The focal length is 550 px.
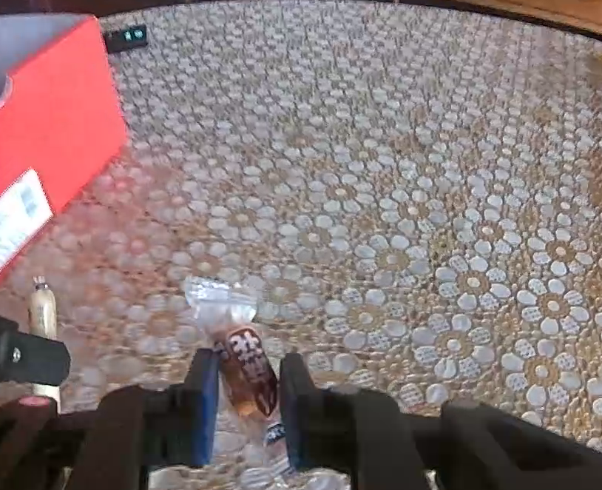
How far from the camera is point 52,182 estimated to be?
34.4 centimetres

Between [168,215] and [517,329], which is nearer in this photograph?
[517,329]

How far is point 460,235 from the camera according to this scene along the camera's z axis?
33.0cm

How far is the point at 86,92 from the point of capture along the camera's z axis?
1.163 ft

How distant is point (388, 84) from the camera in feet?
1.524

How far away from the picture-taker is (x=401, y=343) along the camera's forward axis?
0.277 metres

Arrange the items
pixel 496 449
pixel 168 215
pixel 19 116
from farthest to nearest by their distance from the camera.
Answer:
pixel 168 215
pixel 19 116
pixel 496 449

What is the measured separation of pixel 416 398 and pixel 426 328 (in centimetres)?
4.3

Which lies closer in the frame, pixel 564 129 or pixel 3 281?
pixel 3 281

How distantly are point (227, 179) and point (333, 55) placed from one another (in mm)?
204

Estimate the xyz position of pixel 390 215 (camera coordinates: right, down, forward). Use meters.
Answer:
(0.057, -0.019, 0.345)

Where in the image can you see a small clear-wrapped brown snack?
(243,361)

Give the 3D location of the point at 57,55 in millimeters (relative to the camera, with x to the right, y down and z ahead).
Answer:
(-156, -123, 317)

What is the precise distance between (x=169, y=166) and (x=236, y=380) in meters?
0.284

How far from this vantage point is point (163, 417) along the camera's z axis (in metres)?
0.095

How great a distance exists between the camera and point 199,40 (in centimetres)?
54.9

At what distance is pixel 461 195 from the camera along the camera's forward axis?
356mm

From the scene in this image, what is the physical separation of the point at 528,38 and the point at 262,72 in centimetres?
29.5
